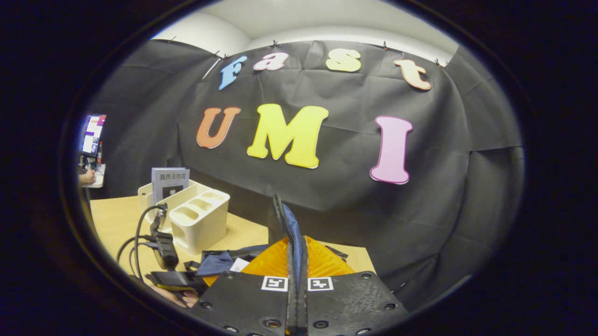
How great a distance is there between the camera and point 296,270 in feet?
0.272

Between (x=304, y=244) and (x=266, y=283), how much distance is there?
0.063 meters

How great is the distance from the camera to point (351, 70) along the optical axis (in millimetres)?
540

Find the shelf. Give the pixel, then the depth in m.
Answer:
(198, 219), 0.347 m

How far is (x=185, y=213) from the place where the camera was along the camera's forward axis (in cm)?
38.3

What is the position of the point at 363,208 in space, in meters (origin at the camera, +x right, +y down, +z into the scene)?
(0.259, 0.117, 0.546)

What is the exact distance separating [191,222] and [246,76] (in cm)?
95.1

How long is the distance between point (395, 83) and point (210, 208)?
96.8 cm

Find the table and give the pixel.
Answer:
(111, 219)

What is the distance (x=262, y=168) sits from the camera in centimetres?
66.7

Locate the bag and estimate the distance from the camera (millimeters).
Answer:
(290, 228), 139 millimeters

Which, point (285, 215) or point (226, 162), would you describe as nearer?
point (285, 215)

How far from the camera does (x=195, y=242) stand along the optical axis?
0.334 metres

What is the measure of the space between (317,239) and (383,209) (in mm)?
314

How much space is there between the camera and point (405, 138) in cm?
46.1

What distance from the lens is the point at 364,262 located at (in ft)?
1.638

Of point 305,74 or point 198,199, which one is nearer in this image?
point 198,199

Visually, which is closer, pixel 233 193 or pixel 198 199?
pixel 198 199

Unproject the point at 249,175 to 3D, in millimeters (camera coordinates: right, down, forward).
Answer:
(-218, -34, 687)

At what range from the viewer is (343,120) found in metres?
0.558
